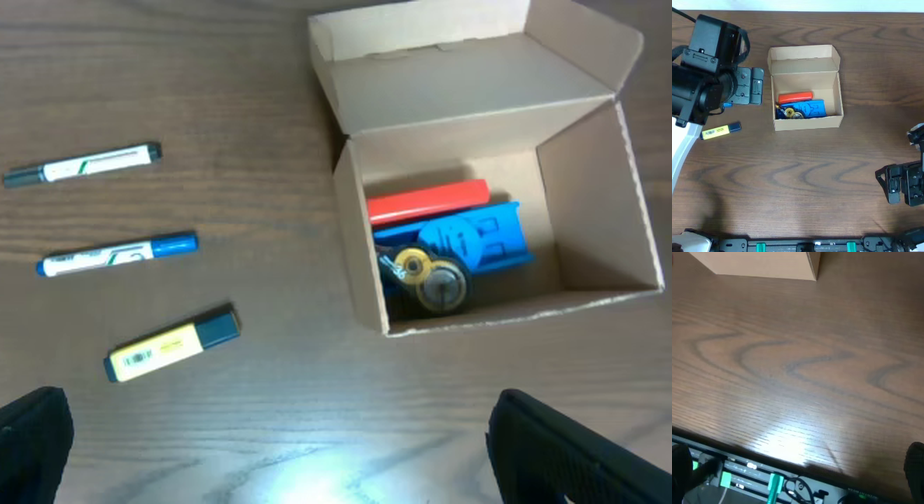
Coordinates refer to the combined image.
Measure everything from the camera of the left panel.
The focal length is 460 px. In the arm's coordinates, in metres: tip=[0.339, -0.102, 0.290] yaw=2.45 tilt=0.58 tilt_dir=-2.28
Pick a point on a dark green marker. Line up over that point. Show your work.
Dark green marker: pixel (83, 165)
Spot straight below the gripper: (270, 336)
Gap right in the picture ~ -0.166 m
Gap up in the picture ~ 0.144 m
Picture right, in the arm's axes = (cos(yaw), sin(yaw)) = (cos(2.45), sin(2.45)) = (-0.770, 0.638)
Picture up, in the arm's axes = (-sin(yaw), cos(yaw)) = (-0.638, -0.770)
Move = gap right * picture right + gap up * picture up = -0.166 * (-0.770, 0.638) + 0.144 * (-0.638, -0.770) = (0.036, -0.217) m
Target = tip + move = (0.339, -0.102) + (0.036, -0.217) = (0.375, -0.319) m
Length of the move = sqrt(0.036**2 + (-0.217)**2) = 0.220 m
Lined up to begin with (within 0.02 m)? 0.220 >= 0.02, so no
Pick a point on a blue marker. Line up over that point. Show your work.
Blue marker: pixel (116, 252)
Spot straight below the gripper: (270, 336)
Gap right in the picture ~ -0.131 m
Gap up in the picture ~ 0.068 m
Picture right, in the arm's axes = (cos(yaw), sin(yaw)) = (cos(2.45), sin(2.45)) = (-0.770, 0.638)
Picture up, in the arm's axes = (-sin(yaw), cos(yaw)) = (-0.638, -0.770)
Move = gap right * picture right + gap up * picture up = -0.131 * (-0.770, 0.638) + 0.068 * (-0.638, -0.770) = (0.057, -0.136) m
Target = tip + move = (0.339, -0.102) + (0.057, -0.136) = (0.396, -0.238) m
Length of the move = sqrt(0.057**2 + (-0.136)**2) = 0.147 m
Lined up to begin with (within 0.02 m)? 0.147 >= 0.02, so no
